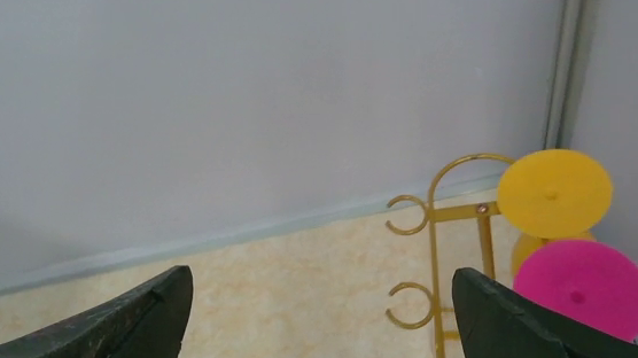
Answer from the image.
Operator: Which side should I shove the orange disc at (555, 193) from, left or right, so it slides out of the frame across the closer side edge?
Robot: left
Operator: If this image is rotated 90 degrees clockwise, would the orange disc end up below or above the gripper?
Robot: below
